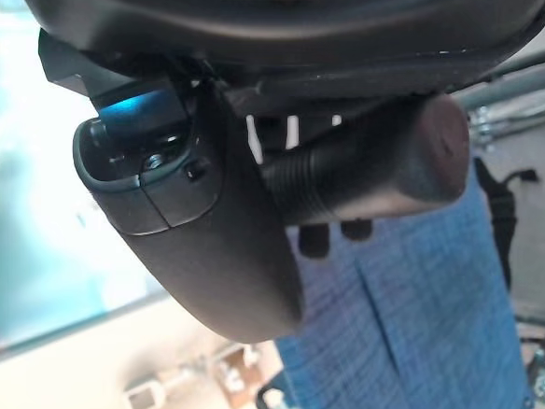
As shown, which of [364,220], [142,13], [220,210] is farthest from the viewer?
[364,220]

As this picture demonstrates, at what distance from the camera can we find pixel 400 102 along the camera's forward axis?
0.249ft

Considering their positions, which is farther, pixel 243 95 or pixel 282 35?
pixel 243 95

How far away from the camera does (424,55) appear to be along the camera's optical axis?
53mm

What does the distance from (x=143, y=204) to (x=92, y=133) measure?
0.02 m

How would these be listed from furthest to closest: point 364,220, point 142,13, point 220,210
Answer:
point 364,220 > point 220,210 > point 142,13

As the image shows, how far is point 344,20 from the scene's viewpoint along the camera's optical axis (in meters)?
0.04

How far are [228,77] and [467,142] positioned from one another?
0.240 ft

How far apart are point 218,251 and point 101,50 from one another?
0.149ft

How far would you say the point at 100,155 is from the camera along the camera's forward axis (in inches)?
2.44

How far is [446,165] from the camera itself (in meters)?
0.07

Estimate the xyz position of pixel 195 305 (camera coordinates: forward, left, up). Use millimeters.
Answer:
(79, 22, -29)

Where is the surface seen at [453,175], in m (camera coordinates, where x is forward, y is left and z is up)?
(0.076, -0.049, 0.008)

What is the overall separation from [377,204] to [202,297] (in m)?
0.06

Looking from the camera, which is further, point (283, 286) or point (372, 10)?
point (283, 286)

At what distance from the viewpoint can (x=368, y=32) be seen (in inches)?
1.83

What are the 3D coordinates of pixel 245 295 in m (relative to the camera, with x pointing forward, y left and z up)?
(0.078, 0.007, -0.025)

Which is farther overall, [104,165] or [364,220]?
[364,220]

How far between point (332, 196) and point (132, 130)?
2.24 inches

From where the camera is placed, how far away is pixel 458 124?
0.265 ft

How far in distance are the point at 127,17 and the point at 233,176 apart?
0.03 meters

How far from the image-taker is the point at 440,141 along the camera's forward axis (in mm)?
74

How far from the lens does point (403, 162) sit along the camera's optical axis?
7.3 cm
